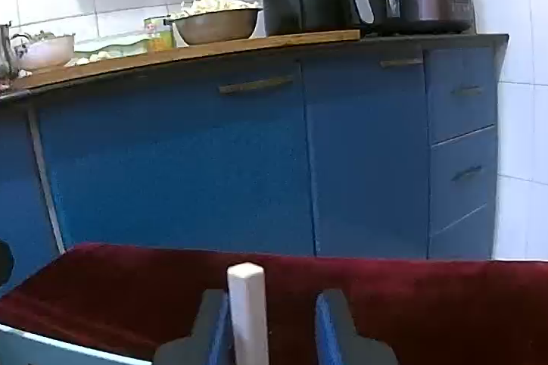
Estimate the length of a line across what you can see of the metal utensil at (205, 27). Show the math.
Physical span ≈ 17.3 cm
Endpoints: (177, 31), (256, 21)
Span in pixels = √((256 - 177)² + (31 - 21)²) = 80 px
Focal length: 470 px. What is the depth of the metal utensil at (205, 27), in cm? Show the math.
Depth = focal length × physical span / span in pixels = 470 × 17.3 / 80 = 101.6 cm
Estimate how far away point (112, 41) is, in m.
1.059
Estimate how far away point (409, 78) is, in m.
1.006
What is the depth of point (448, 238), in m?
1.228
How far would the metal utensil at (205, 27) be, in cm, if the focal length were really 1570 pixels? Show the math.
Depth = focal length × physical span / span in pixels = 1570 × 17.3 / 80 = 339.5 cm
